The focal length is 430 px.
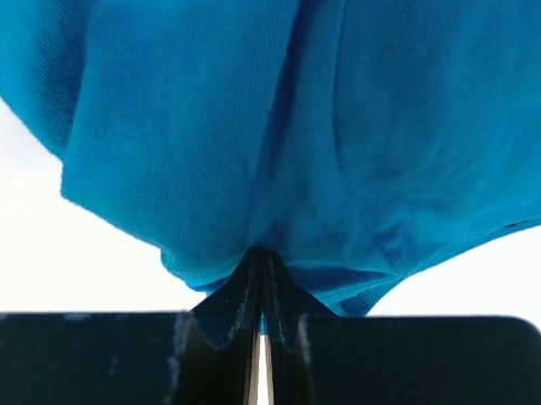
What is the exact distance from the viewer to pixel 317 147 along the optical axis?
0.361ft

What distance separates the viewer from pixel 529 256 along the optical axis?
180 mm

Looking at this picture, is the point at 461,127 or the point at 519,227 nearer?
the point at 461,127

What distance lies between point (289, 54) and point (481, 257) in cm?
13.2

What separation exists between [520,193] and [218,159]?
90mm

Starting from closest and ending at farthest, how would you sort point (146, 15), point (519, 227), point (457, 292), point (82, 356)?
1. point (82, 356)
2. point (146, 15)
3. point (519, 227)
4. point (457, 292)

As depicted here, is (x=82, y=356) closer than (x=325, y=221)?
Yes

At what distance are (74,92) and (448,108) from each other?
3.48 inches

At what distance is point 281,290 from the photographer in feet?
0.33

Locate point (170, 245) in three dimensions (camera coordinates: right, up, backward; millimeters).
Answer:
(-29, -12, -124)

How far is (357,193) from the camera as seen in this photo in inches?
4.85

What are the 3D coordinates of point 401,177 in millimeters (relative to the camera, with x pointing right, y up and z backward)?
(36, 7, -119)

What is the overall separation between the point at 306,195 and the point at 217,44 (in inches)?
1.93

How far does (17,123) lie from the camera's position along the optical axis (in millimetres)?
109

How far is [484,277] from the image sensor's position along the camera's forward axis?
7.55 inches

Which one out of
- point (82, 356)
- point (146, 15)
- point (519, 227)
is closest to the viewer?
point (82, 356)

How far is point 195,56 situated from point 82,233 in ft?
0.29

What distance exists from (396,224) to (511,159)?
1.46 inches

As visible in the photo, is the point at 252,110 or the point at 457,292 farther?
the point at 457,292

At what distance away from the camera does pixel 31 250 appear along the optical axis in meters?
0.15

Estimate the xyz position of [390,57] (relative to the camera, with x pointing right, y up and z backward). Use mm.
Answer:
(27, 33, -96)

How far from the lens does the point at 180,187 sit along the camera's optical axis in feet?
0.36

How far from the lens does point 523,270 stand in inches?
7.43
